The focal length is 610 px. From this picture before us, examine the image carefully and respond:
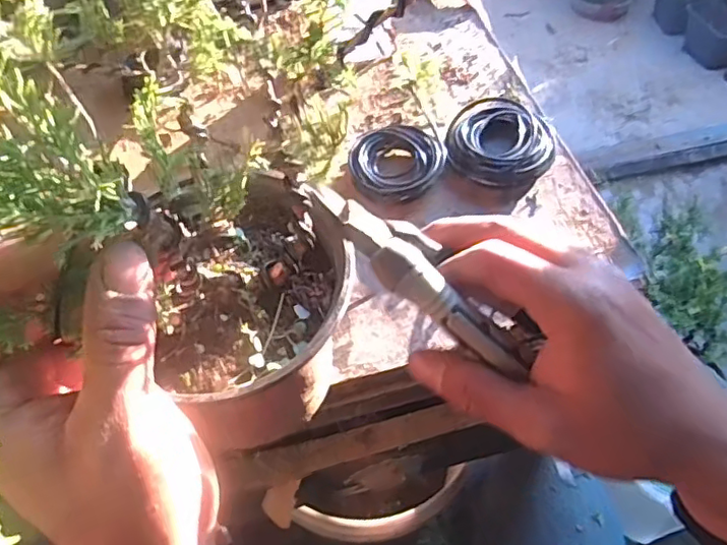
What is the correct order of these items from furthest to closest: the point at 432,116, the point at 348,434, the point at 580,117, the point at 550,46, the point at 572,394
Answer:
the point at 550,46
the point at 580,117
the point at 432,116
the point at 348,434
the point at 572,394

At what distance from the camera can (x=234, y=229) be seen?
35.8 centimetres

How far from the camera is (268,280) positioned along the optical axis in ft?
1.077

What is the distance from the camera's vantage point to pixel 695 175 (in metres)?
1.308

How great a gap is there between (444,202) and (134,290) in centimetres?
34.3

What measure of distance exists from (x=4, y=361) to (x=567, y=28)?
1742mm

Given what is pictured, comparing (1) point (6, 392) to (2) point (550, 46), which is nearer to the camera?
(1) point (6, 392)

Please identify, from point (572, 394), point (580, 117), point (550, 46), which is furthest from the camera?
point (550, 46)

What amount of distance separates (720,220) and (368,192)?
100.9 cm

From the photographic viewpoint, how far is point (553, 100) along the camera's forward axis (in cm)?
148.3

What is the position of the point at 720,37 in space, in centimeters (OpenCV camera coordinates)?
(84.3, -55.6, 147.1)

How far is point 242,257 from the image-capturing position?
0.352 metres

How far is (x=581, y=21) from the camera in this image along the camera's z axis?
1679mm

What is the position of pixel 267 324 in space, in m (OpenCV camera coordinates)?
(-0.052, 0.028, 0.330)

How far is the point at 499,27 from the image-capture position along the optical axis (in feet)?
5.440

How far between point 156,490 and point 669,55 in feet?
5.629

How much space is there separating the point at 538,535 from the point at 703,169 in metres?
1.048

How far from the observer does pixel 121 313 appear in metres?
0.196

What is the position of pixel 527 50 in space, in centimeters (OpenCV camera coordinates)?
(42.2, -57.4, 159.1)

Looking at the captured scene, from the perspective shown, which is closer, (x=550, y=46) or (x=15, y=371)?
(x=15, y=371)

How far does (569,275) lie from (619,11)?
1684 millimetres

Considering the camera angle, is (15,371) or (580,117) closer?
(15,371)

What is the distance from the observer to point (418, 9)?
0.639m
